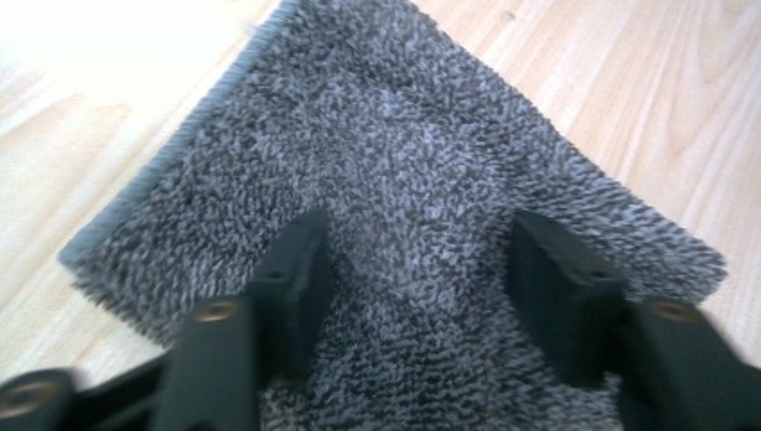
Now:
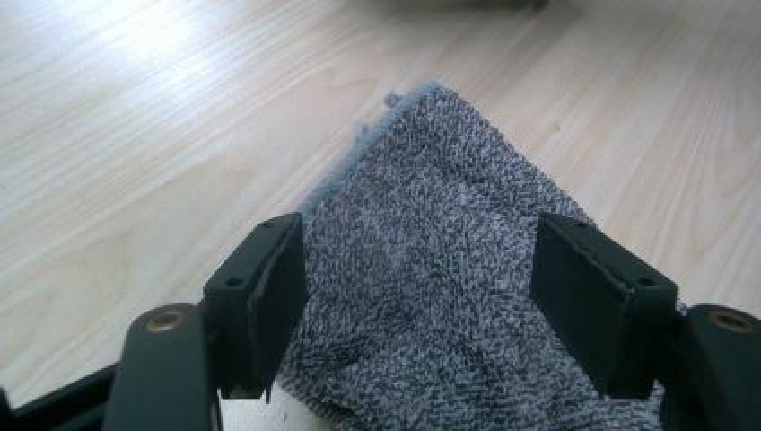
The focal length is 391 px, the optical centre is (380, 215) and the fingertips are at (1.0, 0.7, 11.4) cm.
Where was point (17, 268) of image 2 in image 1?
out of view
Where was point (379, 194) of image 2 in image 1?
[279, 114]
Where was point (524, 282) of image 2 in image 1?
[463, 207]
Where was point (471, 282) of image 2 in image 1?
[396, 213]
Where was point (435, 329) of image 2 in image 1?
[357, 275]
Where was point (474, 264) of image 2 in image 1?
[399, 191]
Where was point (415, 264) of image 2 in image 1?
[332, 198]
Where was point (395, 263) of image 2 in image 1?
[306, 199]
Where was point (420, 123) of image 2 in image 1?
[324, 13]
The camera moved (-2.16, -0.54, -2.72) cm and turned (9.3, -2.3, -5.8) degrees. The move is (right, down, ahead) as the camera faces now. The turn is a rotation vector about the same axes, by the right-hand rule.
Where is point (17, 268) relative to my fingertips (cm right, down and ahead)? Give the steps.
Match in image 1: out of view, so can't triangulate
Estimated depth ~ 14.2 cm
Right of the camera ~ -13.4 cm
Down from the camera ~ 1.9 cm
Offset = (right, down, depth) - fingertips = (-13.4, 1.9, 14.2) - (1.0, 0.7, 11.4) = (-14.4, 1.2, 2.8) cm
Between the fingers? no
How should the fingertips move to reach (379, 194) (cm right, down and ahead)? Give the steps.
Match in image 1: (279, 114)
Lens distortion: small
With the camera's turn undone = (279, 114) rotated by (-9.3, 2.3, 5.8) degrees = (305, 172)
Disparity in x = 305 - 379 = -74 px
Pixels from centre = 305 - 380 = -75 px
Depth = (focal length * move right - pixels from centre * move ahead) / disparity = (391 * (-2.16) - (-75) * (-2.72)) / (-74) = (-844.56 - 204) / (-74) = -1048.56 / (-74) = 14.2 cm
Right of the camera = (x - centre x) * depth / focal length = (379 - 380) * 14.2 / 391 = 0.0 cm
Down from the camera = (y - centre y) * depth / focal length = (194 - 215) * 14.2 / 391 = -0.8 cm
Offset = (right, down, depth) - fingertips = (0.0, -0.8, 14.2) - (1.0, 0.7, 11.4) = (-1.0, -1.5, 2.8) cm
Between the fingers? no
